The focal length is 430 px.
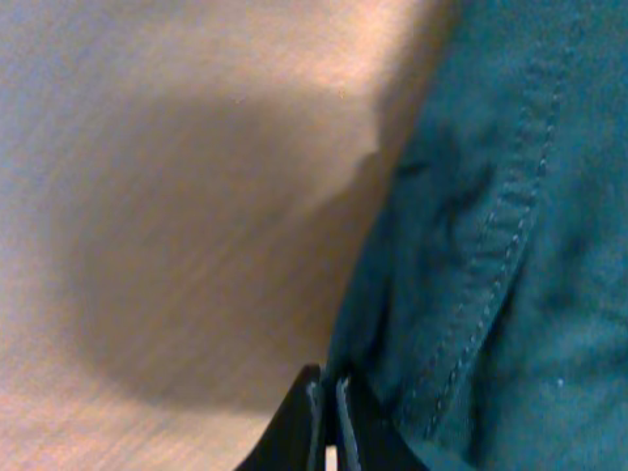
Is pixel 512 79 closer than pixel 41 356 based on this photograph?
Yes

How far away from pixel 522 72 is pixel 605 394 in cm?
7.9

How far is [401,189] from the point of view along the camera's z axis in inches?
3.99

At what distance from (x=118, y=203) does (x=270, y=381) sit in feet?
0.20

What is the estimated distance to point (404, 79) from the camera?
0.10 metres

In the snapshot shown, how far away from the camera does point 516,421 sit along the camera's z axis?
10.3cm

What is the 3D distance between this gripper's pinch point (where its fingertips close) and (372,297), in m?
0.02

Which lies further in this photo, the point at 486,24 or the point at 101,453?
the point at 101,453

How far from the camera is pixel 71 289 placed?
0.395 feet

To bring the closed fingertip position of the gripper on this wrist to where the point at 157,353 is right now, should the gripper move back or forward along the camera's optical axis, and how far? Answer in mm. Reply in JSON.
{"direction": "forward", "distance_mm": 23}

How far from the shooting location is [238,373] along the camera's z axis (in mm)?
115

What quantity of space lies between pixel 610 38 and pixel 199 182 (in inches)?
4.04

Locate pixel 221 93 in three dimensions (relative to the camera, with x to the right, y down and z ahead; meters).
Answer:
(-0.023, -0.036, 0.108)

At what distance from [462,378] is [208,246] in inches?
2.86

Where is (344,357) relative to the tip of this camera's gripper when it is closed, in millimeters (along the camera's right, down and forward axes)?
(4, -3, 12)

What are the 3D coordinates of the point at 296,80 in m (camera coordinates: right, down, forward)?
(-0.004, -0.038, 0.104)

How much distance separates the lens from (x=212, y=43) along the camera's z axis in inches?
4.20

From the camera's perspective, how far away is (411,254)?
10.2 centimetres

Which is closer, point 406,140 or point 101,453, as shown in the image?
point 406,140

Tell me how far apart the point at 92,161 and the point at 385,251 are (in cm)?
8.1

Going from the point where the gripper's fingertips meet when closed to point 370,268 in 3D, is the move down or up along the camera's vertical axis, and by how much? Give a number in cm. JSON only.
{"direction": "up", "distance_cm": 2.6}

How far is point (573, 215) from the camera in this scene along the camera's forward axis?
97mm

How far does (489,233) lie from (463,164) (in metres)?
0.02

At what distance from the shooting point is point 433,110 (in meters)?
0.10

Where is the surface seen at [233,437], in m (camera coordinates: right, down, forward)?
(-0.022, 0.056, 0.118)
